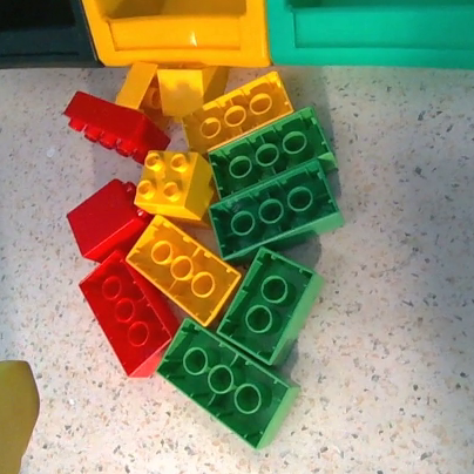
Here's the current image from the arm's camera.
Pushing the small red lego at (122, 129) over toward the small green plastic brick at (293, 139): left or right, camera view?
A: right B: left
A: right
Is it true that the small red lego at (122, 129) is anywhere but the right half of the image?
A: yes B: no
A: yes
